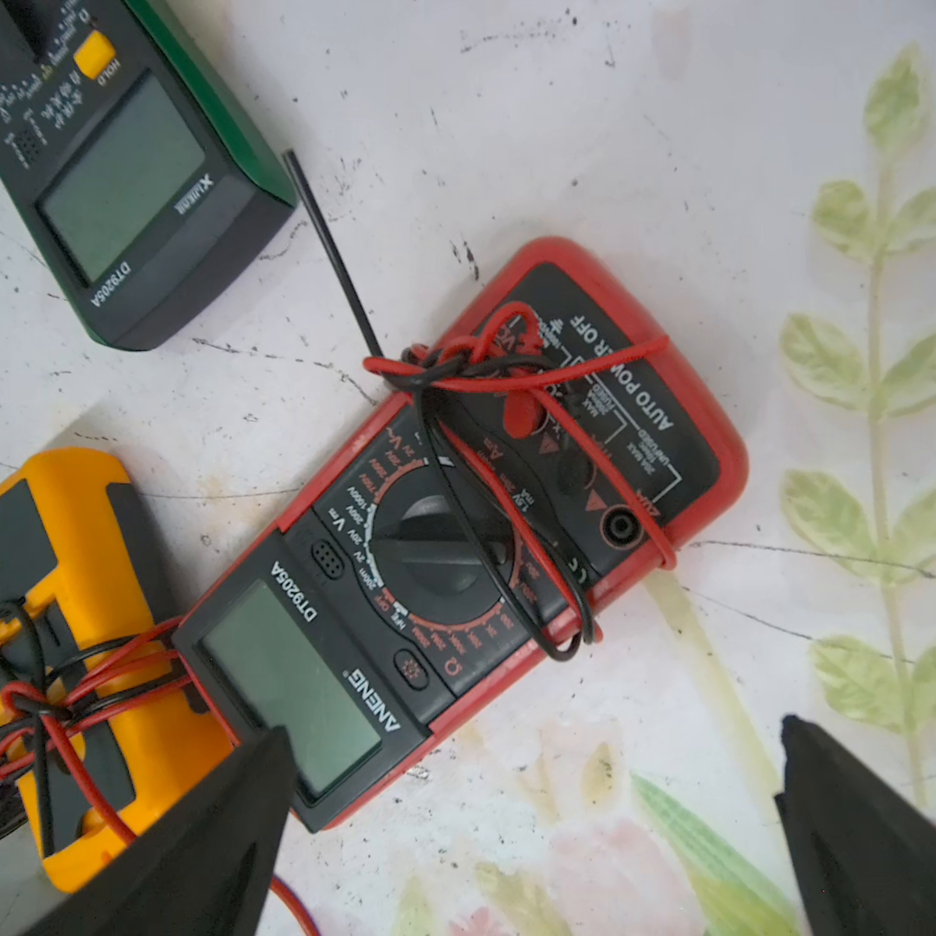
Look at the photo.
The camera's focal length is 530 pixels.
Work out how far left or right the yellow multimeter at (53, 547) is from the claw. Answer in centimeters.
Estimate: 16.5 cm left.
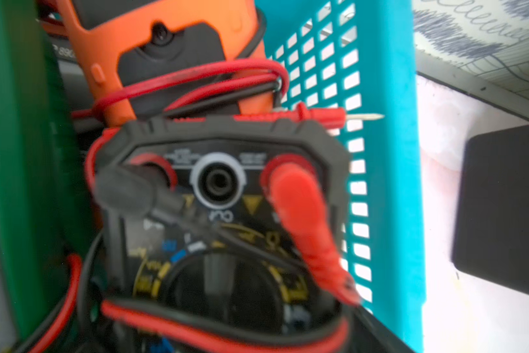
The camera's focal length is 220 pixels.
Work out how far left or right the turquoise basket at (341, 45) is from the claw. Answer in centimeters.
Estimate: 5.8 cm right.
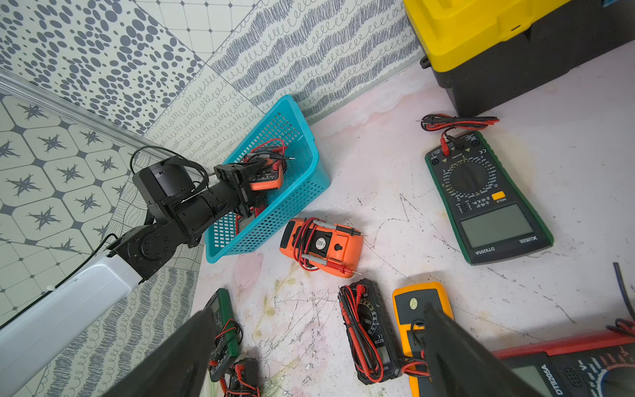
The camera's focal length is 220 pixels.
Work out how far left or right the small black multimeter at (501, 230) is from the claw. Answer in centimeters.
Estimate: 22.5 cm right.
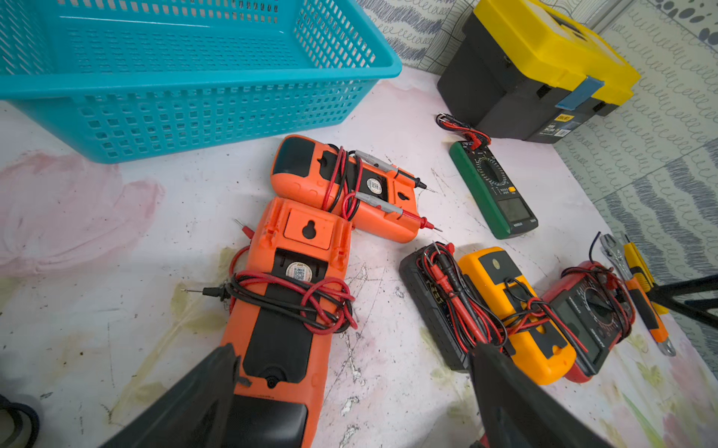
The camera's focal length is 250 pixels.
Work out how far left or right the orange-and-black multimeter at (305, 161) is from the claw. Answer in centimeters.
Estimate: 5.0 cm left.
